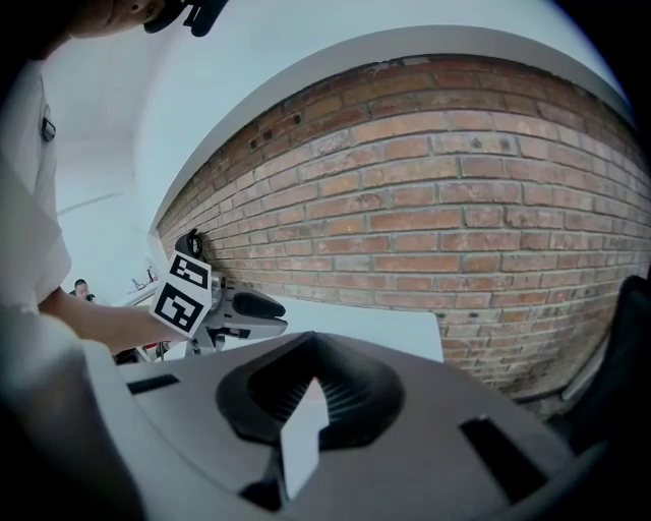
| camera proximity the surface at 201,343 vs the surface at 282,121 | surface at 201,343 |
| range to the surface at 310,288 (mm) | 562 |
| deeper object, the surface at 376,155 vs the surface at 280,294 | surface at 280,294 |
| d(the surface at 201,343, the surface at 202,255) (mm) | 728 |
| the surface at 202,255 z distance from camera (mm) | 695 |
| dist the surface at 280,294 to the surface at 376,155 (mm) | 615 |
